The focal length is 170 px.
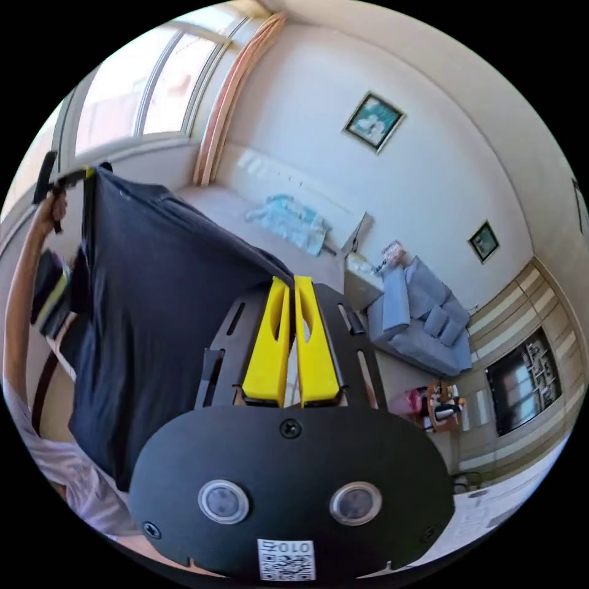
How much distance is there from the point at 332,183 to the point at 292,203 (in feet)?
1.619

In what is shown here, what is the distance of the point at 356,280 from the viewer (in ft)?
6.163

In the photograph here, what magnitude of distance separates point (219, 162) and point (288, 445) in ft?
7.838

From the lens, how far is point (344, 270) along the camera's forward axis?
1813mm

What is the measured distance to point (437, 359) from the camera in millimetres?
1702

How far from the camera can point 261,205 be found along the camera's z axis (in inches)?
67.85

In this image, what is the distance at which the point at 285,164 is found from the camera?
153.0 cm

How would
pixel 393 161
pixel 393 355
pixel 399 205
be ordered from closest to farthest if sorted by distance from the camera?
1. pixel 393 161
2. pixel 399 205
3. pixel 393 355

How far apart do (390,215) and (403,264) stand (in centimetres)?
64.4

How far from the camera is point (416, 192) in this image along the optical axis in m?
1.378

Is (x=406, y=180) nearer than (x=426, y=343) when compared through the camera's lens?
Yes

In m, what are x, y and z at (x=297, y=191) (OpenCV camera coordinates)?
(0.033, -1.194, 1.690)

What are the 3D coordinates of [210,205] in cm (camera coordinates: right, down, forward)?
(-80.1, -89.6, 137.8)

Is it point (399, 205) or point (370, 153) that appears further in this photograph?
point (399, 205)

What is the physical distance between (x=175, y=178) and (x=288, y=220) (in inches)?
49.62

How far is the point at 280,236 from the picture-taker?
1544 millimetres

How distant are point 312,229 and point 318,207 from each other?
0.367 metres

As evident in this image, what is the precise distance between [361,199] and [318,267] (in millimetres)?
979

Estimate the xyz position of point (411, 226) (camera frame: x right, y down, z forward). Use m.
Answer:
(1.377, -0.862, 1.634)

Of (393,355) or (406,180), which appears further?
(393,355)

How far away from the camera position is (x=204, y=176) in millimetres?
1424

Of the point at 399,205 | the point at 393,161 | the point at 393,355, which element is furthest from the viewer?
the point at 393,355

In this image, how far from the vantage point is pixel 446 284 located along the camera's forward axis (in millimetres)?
1896
